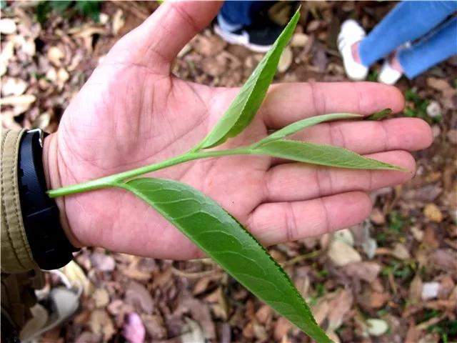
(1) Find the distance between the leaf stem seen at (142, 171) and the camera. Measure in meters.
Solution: 0.366 m
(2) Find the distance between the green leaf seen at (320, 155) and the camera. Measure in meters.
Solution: 0.361 m
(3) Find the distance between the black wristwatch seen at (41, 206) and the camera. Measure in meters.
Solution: 0.366 m
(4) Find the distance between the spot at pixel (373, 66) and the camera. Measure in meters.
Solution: 0.528 m
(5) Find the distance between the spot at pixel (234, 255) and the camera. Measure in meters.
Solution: 0.338 m
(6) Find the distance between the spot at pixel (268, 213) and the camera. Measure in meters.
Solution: 0.378 m
